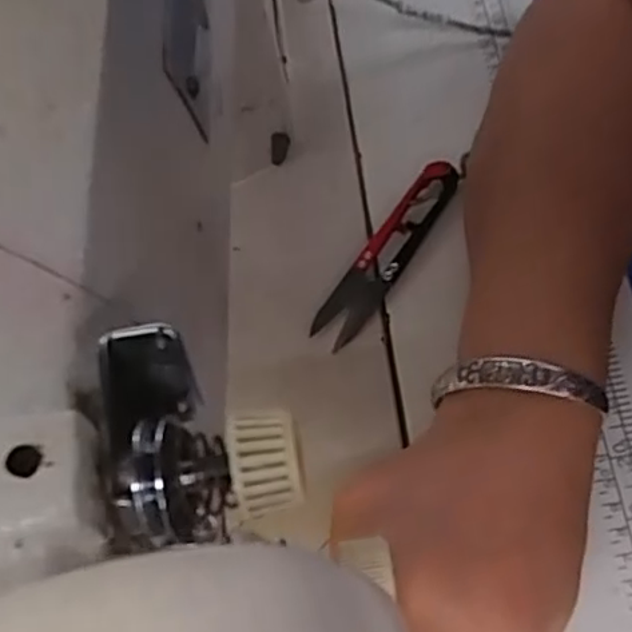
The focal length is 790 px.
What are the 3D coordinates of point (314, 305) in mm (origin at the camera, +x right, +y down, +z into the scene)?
(0, -5, 362)

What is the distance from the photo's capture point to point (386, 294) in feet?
1.174

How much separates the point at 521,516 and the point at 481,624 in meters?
0.037

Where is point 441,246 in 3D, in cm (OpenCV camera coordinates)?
(5.9, -3.2, 36.8)

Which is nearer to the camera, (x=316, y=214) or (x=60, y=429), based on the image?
(x=60, y=429)

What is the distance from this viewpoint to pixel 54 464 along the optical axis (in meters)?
0.096

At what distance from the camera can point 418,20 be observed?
0.430 metres

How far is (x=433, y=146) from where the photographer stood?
0.409 metres

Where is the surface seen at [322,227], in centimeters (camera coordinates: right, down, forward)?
(0.3, -4.2, 38.0)

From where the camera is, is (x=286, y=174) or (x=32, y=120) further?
(x=286, y=174)

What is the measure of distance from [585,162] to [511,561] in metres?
0.173

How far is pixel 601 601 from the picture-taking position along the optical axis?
0.933 feet

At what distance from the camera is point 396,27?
1.434 ft

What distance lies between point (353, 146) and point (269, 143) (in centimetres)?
4.5

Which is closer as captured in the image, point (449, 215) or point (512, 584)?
point (512, 584)

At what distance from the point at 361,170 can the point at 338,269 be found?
60 millimetres

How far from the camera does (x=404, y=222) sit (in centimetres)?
37.3

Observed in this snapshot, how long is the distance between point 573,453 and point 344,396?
11.8 centimetres

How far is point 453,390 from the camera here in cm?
28.0

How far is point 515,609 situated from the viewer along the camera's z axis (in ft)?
0.713

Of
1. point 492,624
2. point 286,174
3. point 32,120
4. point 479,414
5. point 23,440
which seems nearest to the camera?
point 23,440

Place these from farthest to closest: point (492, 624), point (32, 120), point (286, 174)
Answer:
point (286, 174)
point (492, 624)
point (32, 120)

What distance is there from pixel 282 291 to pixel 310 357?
34 millimetres
